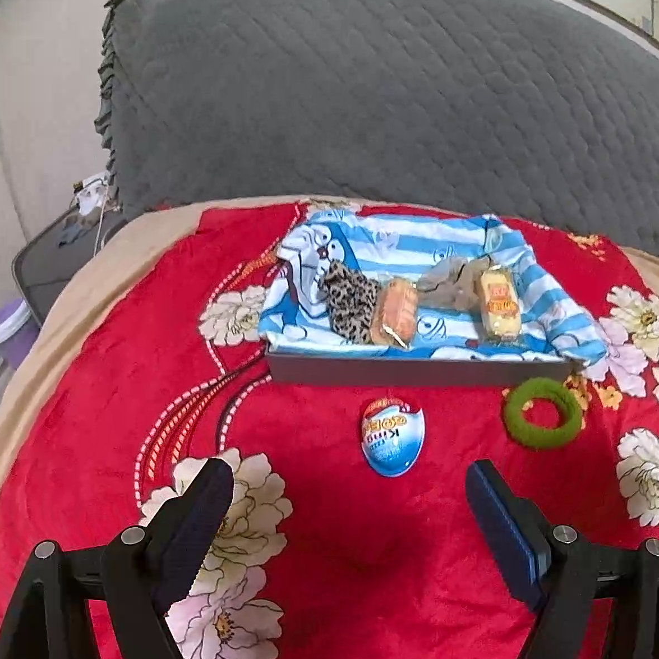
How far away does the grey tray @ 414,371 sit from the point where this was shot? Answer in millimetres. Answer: approximately 310 mm
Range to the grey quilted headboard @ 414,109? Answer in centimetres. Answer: approximately 52.2 cm
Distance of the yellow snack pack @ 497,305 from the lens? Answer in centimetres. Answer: approximately 33.5 cm
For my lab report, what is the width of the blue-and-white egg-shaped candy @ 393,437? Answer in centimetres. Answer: approximately 4.8 cm
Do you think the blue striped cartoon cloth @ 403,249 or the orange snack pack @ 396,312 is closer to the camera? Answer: the orange snack pack
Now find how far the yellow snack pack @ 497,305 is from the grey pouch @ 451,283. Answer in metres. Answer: approximately 0.056 m
